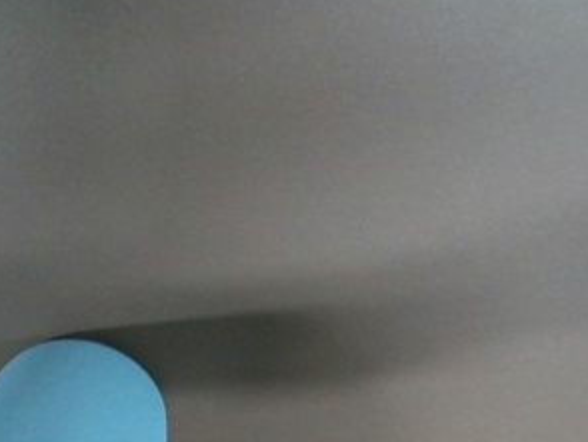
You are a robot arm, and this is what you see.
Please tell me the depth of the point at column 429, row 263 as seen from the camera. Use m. about 0.235 meters
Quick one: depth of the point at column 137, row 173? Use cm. about 22.3 centimeters
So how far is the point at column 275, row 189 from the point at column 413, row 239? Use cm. about 4.4 centimeters
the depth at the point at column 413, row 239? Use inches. about 9.1 inches
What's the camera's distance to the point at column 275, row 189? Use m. about 0.225 meters
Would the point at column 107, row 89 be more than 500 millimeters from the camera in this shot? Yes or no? no
